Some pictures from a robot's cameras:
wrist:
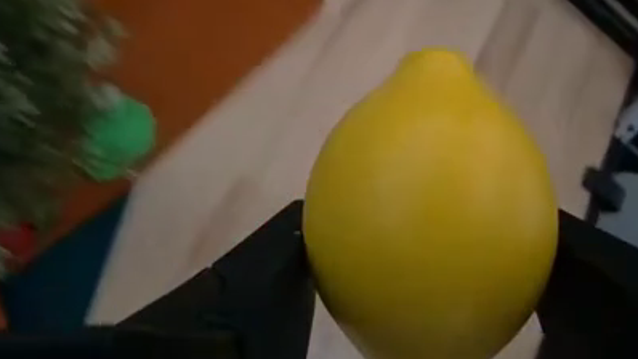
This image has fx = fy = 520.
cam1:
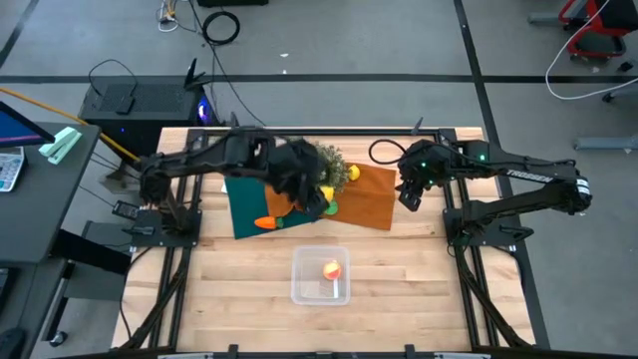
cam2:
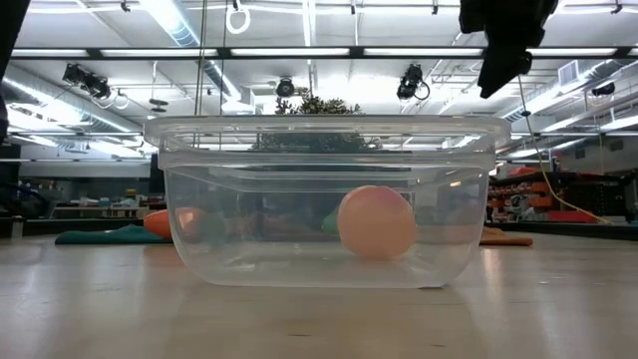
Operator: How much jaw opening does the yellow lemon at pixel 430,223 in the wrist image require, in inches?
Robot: Side to side, the width of the yellow lemon at pixel 430,223 in the wrist image is about 1.8 inches.
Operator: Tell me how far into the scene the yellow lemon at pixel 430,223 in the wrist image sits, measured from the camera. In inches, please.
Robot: The distance between the lens and the yellow lemon at pixel 430,223 in the wrist image is 3.1 inches.
